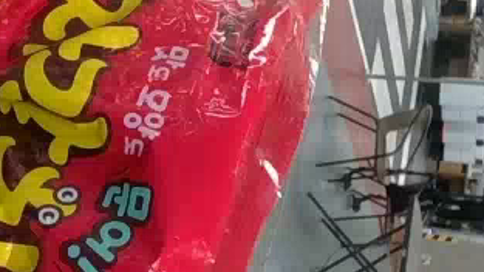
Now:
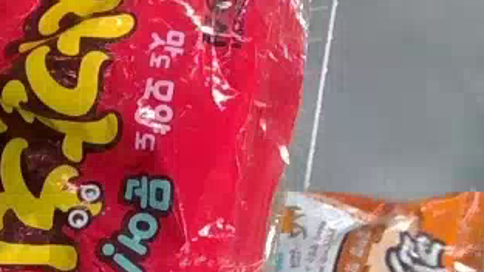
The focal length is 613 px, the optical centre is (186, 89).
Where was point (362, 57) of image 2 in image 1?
hidden
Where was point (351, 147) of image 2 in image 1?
hidden
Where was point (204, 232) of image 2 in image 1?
moved
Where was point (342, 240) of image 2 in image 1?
out of view
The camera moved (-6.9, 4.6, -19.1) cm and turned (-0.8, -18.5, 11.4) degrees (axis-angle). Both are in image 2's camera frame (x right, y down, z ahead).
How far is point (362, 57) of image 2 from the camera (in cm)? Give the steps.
In image 1: hidden, so can't triangulate
Depth ≈ 250.4 cm
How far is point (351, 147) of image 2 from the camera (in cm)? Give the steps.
In image 1: hidden, so can't triangulate
Depth ≈ 239.6 cm
